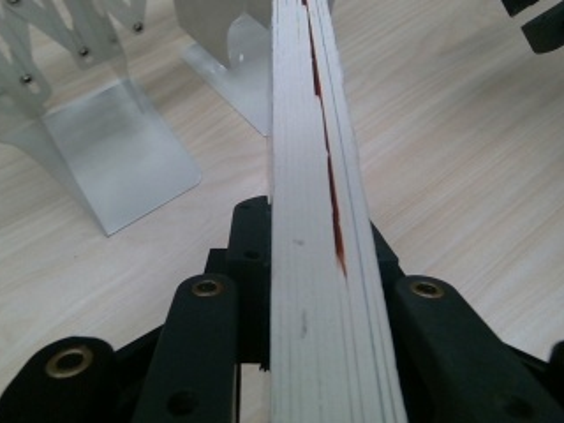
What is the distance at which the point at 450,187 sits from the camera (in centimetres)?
29.9

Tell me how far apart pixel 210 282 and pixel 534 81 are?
1.267 feet

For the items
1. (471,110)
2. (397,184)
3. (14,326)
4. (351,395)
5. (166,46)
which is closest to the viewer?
(351,395)

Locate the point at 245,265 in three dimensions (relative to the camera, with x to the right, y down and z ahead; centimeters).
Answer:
(-0.8, 1.2, 8.3)

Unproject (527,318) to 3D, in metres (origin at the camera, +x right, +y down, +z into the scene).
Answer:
(0.161, 0.070, 0.257)

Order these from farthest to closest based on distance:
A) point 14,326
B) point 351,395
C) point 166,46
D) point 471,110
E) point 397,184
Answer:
point 166,46 > point 471,110 > point 397,184 > point 14,326 > point 351,395

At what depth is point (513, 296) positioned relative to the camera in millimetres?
263

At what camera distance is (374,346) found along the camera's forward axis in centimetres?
6.5

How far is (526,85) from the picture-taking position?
0.35 metres

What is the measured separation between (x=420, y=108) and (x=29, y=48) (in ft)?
1.04

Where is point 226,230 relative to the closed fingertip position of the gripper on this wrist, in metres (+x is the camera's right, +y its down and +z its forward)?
(-0.045, 0.006, 0.165)

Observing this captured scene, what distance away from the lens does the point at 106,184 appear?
293 mm

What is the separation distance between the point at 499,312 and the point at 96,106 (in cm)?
35.3

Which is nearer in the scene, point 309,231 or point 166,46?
point 309,231

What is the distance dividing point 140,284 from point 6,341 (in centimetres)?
9.1

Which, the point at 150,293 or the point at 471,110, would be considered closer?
the point at 150,293

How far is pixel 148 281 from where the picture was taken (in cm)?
26.0

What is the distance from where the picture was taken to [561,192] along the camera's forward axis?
0.984 ft

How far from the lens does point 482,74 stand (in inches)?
13.90

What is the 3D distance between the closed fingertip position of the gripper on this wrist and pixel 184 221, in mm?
184

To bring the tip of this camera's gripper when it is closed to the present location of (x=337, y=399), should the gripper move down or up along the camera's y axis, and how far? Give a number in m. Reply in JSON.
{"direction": "down", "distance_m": 0.021}

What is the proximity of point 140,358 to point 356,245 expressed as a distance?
4.7 cm

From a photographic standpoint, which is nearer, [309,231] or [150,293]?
[309,231]

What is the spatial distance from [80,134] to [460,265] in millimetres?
315

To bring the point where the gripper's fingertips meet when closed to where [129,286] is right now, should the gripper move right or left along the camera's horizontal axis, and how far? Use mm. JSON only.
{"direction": "left", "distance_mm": 109}

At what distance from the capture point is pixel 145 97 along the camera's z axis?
0.33m

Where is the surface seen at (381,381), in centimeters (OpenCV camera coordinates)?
(1.6, 2.7, 6.1)
